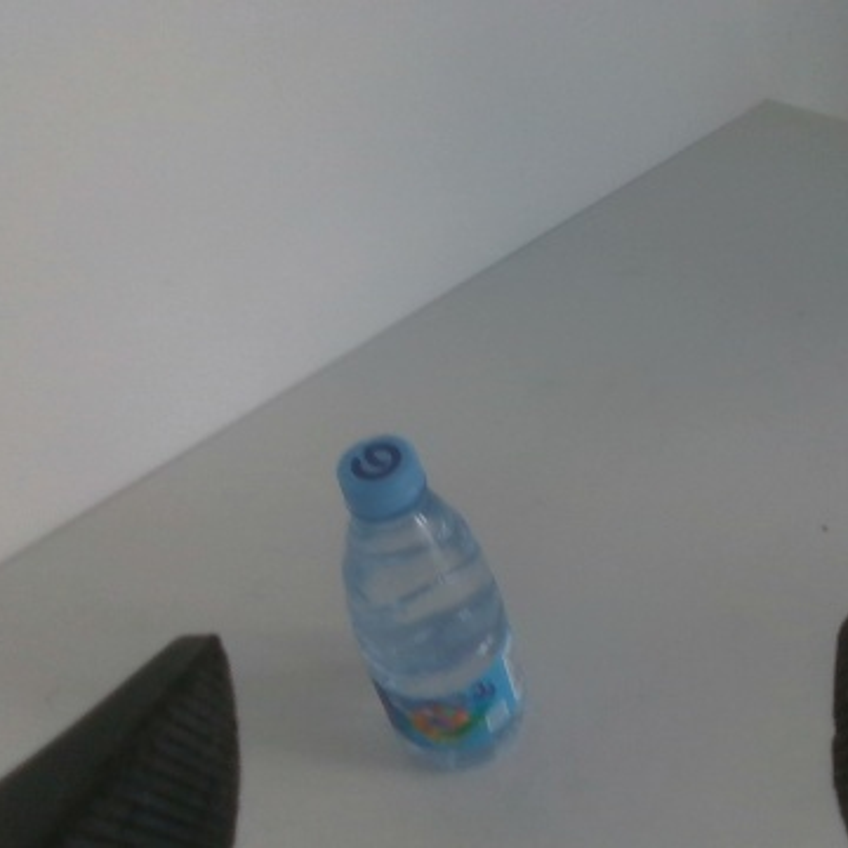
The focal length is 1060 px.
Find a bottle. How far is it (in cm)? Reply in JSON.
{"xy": [432, 632], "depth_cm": 40.7}
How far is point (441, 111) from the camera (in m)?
0.688
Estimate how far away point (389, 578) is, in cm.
39.5
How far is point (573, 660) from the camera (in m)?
0.514
